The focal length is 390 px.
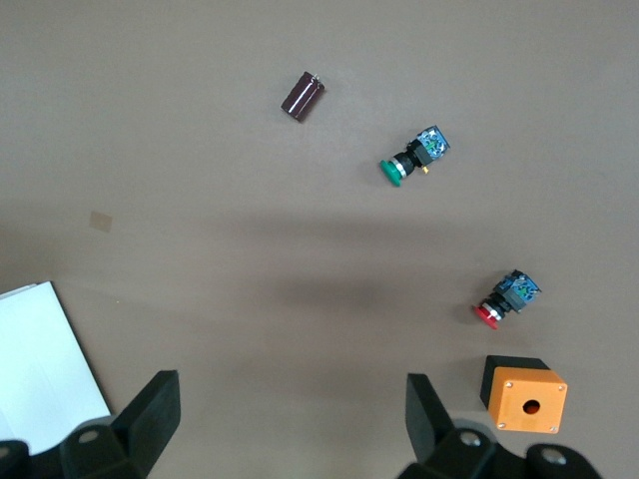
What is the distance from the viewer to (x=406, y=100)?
0.469 metres

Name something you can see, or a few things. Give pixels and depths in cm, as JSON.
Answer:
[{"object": "orange box", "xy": [526, 394], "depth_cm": 47.5}]

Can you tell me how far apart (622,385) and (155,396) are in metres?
0.638

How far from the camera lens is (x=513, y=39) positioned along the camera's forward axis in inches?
17.64

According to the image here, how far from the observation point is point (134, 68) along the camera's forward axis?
0.478 m

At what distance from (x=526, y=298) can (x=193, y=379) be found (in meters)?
0.473

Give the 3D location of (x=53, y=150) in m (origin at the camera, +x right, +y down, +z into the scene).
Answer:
(-0.354, -0.120, 0.505)

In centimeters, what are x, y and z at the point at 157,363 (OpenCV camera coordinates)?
(-24.1, 18.0, 56.3)

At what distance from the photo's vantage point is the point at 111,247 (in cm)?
52.9

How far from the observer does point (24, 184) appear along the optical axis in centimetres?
51.6

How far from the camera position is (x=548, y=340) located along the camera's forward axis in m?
0.523

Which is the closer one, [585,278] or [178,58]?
[178,58]

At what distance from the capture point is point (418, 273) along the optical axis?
1.685ft

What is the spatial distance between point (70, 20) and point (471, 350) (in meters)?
0.670

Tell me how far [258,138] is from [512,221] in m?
0.341

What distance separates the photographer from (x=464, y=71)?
45.8 centimetres

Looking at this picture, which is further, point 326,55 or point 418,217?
point 418,217
